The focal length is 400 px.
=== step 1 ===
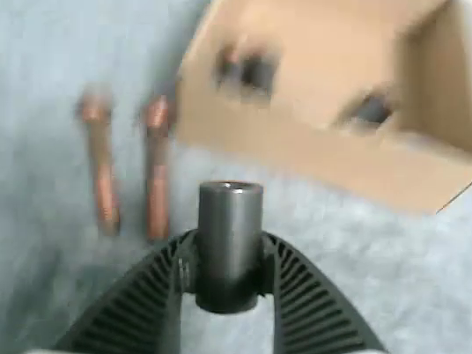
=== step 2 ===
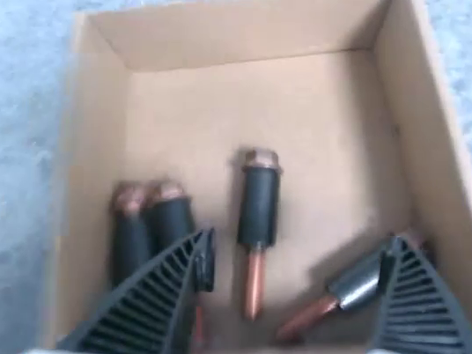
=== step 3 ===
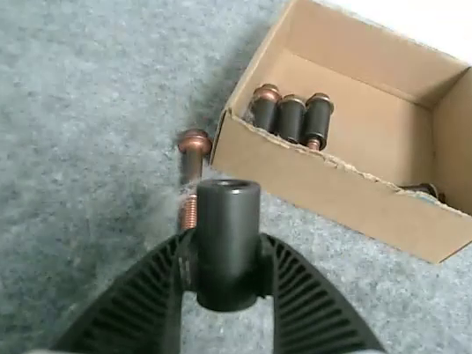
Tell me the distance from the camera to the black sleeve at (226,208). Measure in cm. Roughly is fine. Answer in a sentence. As far as I can tell, the black sleeve at (226,208) is 11 cm from the camera.
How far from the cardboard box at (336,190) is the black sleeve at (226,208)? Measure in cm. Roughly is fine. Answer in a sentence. The real-world distance between the black sleeve at (226,208) and the cardboard box at (336,190) is approximately 13 cm.
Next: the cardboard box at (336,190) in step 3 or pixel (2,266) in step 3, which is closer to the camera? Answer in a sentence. Of the cardboard box at (336,190) in step 3 and pixel (2,266) in step 3, the one in front from the camera's view is pixel (2,266) in step 3.
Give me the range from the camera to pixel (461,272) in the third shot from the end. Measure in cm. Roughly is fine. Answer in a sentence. The depth at pixel (461,272) in the third shot from the end is 21 cm.
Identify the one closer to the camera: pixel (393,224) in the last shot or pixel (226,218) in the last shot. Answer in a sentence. Depth-wise, of pixel (393,224) in the last shot and pixel (226,218) in the last shot, the nearer is pixel (226,218) in the last shot.
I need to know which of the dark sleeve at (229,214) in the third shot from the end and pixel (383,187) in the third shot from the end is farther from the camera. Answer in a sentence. Between pixel (383,187) in the third shot from the end and the dark sleeve at (229,214) in the third shot from the end, the one that lies farther from the camera is pixel (383,187) in the third shot from the end.
